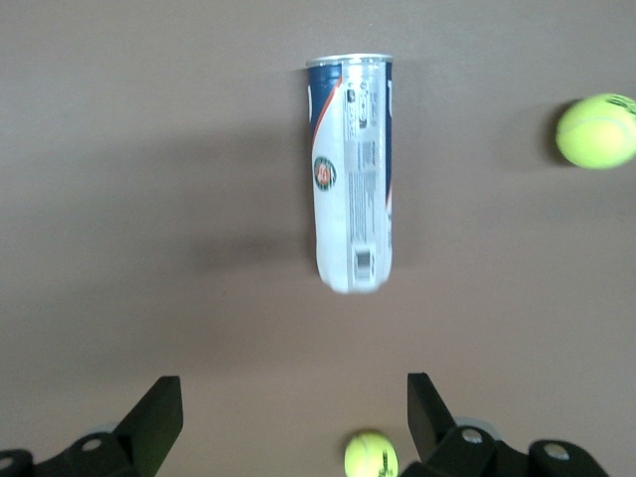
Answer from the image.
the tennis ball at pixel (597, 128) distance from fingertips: 0.345 meters
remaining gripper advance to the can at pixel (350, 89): 0.155 meters
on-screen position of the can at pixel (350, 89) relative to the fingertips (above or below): above
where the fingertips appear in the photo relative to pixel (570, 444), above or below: above
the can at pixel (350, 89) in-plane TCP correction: 0.036 meters to the right; 0.160 meters up
